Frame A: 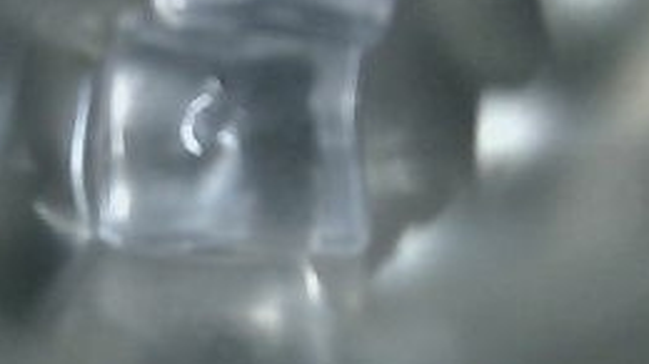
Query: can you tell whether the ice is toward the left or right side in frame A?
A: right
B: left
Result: B: left
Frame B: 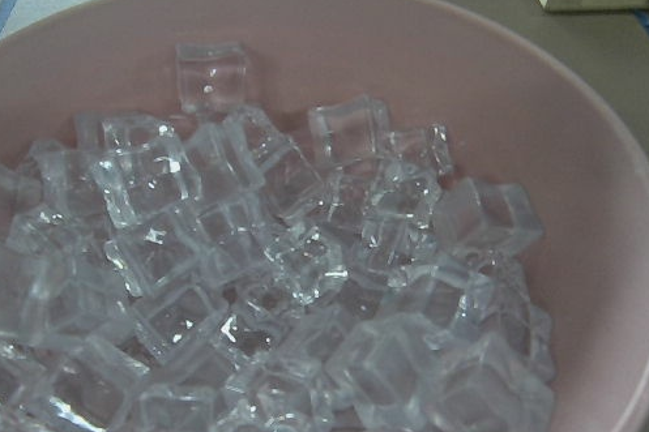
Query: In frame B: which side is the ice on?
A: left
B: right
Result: A: left
